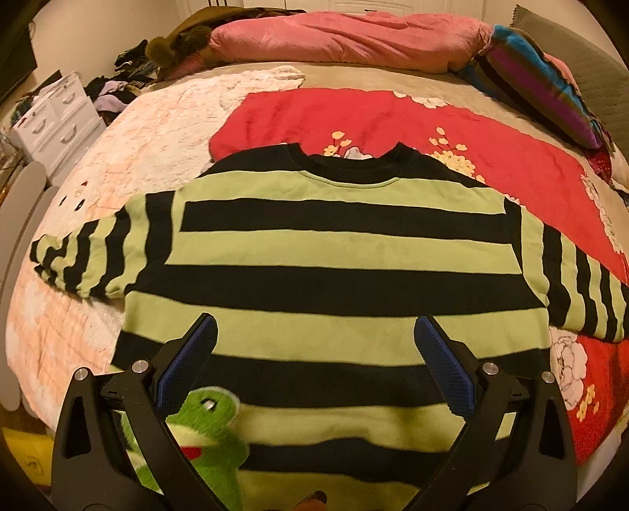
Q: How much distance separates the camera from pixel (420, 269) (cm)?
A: 20.8 cm
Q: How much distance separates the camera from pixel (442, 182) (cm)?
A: 25.9 cm
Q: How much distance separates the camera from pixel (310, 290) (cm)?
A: 20.4 cm
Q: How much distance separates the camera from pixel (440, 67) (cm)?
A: 50.3 cm
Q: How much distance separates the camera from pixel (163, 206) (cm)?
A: 25.9 cm
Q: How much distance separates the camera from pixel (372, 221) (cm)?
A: 23.9 cm
